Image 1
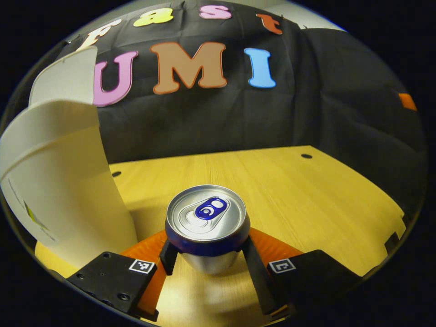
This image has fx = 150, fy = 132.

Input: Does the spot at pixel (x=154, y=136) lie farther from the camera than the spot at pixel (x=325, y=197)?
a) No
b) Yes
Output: b
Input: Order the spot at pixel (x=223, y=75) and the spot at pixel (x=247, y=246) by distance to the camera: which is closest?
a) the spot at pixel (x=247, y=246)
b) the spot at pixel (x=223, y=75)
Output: a
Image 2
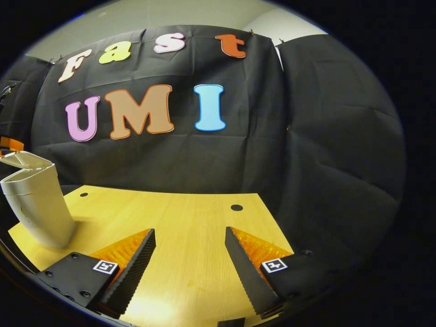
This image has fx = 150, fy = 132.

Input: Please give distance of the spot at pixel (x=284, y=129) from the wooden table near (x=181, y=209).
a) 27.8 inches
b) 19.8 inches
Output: a
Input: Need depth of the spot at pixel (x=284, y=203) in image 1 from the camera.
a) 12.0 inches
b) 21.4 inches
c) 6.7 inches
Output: a
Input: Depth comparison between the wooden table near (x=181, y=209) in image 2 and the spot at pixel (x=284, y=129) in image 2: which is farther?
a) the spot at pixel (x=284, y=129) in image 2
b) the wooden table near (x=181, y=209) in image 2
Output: a
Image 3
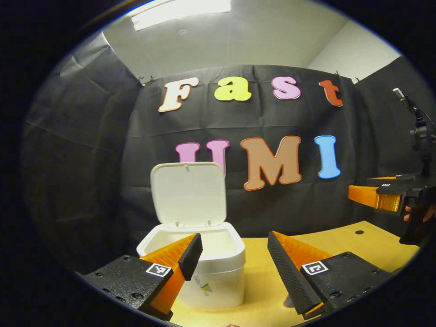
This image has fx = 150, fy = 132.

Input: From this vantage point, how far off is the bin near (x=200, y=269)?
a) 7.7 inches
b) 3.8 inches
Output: a
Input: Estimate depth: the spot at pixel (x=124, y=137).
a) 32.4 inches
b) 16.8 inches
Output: a
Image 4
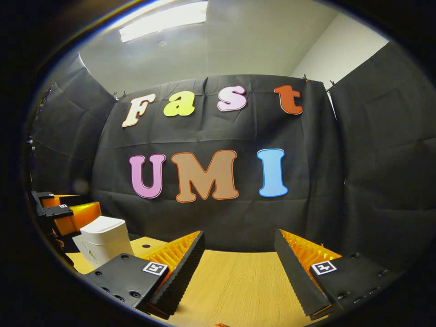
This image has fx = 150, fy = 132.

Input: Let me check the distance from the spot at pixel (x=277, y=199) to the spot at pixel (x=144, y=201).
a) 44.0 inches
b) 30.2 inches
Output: b
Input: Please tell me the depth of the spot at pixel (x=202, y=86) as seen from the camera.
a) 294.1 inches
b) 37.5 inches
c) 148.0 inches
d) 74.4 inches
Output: b
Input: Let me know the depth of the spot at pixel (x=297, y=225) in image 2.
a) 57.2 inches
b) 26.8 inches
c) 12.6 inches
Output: b
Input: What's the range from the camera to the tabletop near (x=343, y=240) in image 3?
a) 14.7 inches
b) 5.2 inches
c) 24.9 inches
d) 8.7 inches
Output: a
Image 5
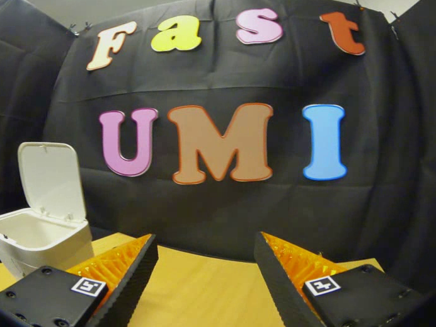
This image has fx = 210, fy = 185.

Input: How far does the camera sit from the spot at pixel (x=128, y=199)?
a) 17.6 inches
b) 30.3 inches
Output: b
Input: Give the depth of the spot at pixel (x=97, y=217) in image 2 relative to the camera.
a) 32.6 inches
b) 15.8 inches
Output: b
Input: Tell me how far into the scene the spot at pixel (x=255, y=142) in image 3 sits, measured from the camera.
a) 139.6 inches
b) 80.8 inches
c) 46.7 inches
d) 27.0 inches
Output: d
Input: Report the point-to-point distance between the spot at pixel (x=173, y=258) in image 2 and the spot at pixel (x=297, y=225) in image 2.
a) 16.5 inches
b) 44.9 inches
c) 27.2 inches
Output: c
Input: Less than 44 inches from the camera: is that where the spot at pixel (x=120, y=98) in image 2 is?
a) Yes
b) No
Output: a
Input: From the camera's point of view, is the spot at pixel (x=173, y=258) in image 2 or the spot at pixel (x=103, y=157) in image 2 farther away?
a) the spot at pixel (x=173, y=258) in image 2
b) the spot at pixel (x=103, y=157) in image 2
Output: b
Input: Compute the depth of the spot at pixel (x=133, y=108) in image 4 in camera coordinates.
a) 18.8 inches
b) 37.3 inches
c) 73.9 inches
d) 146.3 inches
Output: b
